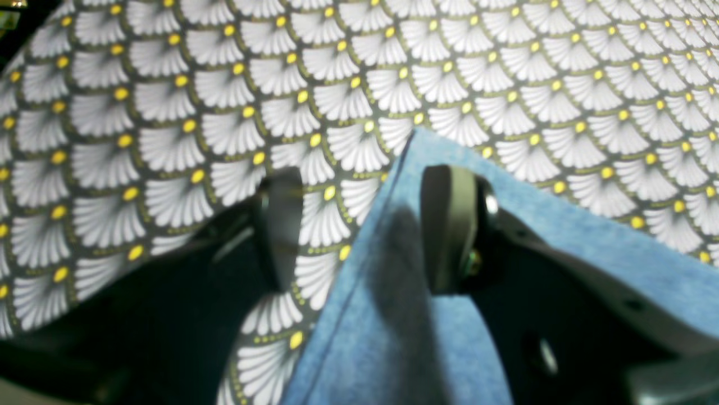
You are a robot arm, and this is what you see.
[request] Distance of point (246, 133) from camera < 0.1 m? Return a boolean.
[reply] False
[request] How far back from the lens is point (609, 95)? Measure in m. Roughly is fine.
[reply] 0.18 m
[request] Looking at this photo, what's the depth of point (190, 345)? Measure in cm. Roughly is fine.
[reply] 7 cm
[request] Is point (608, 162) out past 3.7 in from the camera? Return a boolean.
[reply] True
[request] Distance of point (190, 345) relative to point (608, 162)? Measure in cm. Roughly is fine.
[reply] 20 cm
